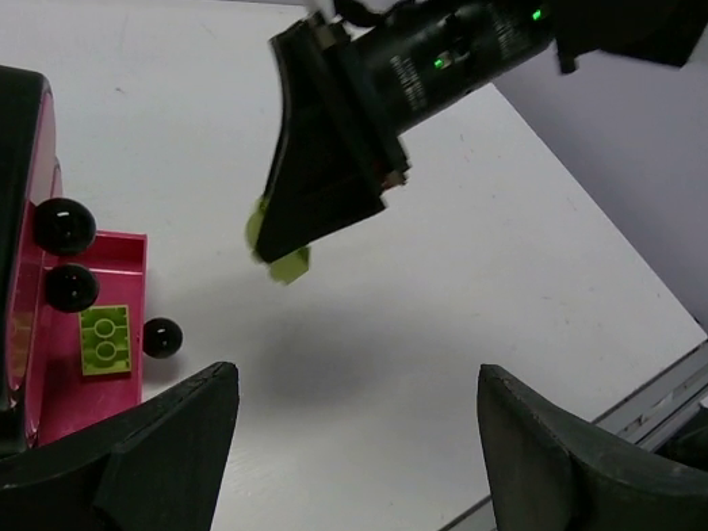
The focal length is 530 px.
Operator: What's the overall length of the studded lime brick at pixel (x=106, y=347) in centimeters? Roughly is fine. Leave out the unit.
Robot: 5
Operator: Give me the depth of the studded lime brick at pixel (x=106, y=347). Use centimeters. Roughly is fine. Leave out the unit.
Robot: 38
